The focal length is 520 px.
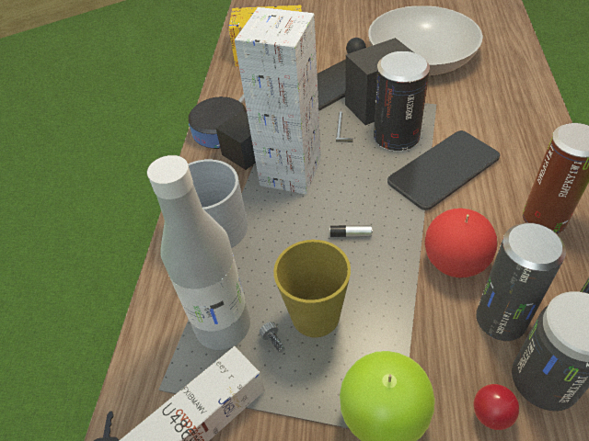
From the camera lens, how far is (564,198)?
564 mm

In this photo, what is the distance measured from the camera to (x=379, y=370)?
0.440m

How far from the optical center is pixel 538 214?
0.597 m

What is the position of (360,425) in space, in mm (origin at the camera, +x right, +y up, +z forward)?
(55, -171, 432)

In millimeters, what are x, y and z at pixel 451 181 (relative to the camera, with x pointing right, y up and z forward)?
(204, 51, 671)

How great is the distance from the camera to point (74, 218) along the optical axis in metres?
1.727

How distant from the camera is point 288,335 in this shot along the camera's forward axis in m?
0.553

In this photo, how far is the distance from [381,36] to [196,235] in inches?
24.06

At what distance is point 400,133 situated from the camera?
2.290ft

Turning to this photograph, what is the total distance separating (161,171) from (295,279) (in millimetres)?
211

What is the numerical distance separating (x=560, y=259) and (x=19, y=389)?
53.31 inches

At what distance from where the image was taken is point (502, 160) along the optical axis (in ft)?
2.315

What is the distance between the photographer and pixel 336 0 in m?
1.030

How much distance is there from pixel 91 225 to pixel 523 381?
4.924ft

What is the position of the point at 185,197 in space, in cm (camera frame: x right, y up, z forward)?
(-8.3, 1.7, 40.2)

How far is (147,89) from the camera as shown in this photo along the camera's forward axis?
2.175 m

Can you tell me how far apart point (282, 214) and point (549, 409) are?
0.366m

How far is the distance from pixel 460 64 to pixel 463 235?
37.5 centimetres
